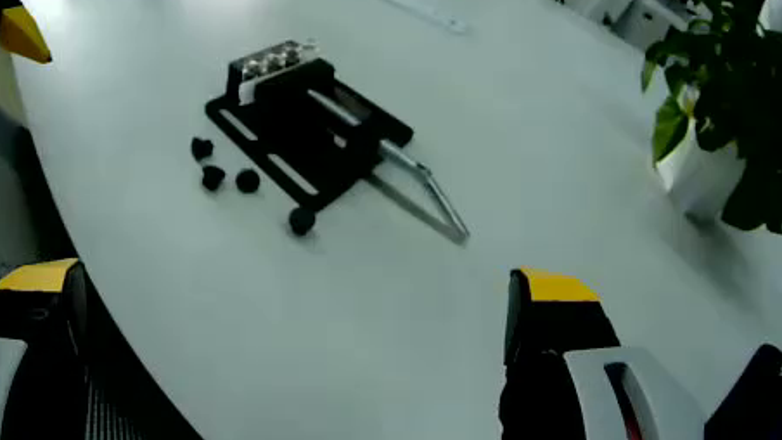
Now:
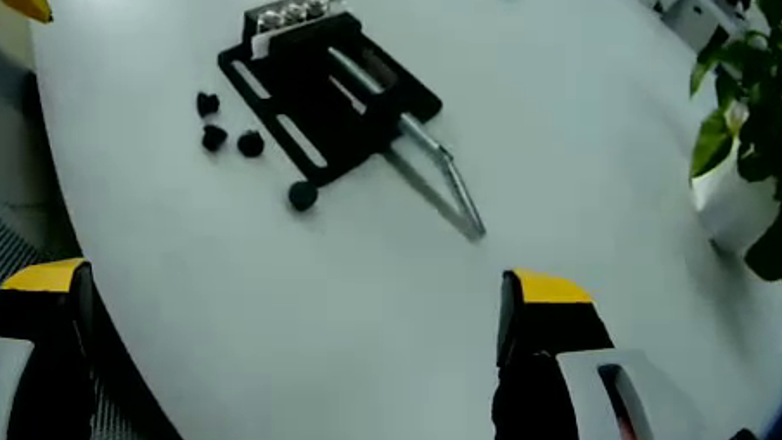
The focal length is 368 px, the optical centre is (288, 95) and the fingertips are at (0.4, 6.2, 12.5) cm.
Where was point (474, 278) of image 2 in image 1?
[464, 278]
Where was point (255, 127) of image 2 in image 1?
[248, 165]
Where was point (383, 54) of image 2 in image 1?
[355, 94]
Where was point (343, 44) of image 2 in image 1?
[320, 86]
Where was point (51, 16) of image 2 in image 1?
[50, 56]
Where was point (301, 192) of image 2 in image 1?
[300, 217]
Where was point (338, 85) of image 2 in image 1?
[321, 122]
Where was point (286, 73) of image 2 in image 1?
[270, 116]
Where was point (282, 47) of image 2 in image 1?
[266, 93]
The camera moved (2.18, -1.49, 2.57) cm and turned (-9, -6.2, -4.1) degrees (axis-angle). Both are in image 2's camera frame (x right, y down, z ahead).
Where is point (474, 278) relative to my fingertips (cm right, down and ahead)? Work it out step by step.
In image 1: (464, 278)
Lens distortion: too large to triangulate
Depth ≈ 19.8 cm
Right of the camera ≈ 12.2 cm
Down from the camera ≈ 11.9 cm
From the fingertips = (right, down, depth) - fingertips = (12.2, 11.9, 19.8) - (0.4, 6.2, 12.5) = (11.8, 5.7, 7.3) cm
Between the fingers? no
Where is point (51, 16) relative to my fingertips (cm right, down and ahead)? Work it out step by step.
In image 1: (50, 56)
Lens distortion: too large to triangulate
Depth ≈ 19.9 cm
Right of the camera ≈ -15.5 cm
Down from the camera ≈ -5.2 cm
From the fingertips = (right, down, depth) - fingertips = (-15.5, -5.2, 19.9) - (0.4, 6.2, 12.5) = (-15.9, -11.4, 7.4) cm
Between the fingers? no
